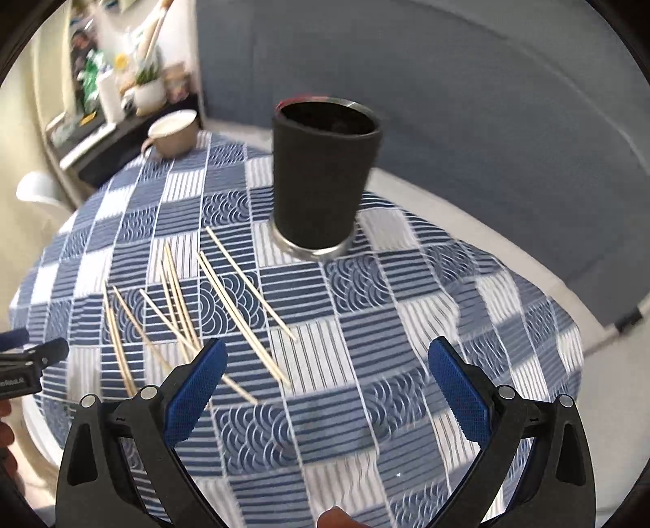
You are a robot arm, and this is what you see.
Input: Given the matte black cylindrical holder at 323,179 and the surface at 462,189, return the one farther from the camera.
Output: the surface at 462,189
Input: Given the surface at 163,198 and the surface at 152,338, return the one closer to the camera.
Output: the surface at 152,338
Input: distance from camera to the surface at 233,423 (inches)?
Output: 7.8 in
Input: Measure the surface at 152,141 to the matte black cylindrical holder at 323,179, straight line. In inches, please.
Output: 14.4 in
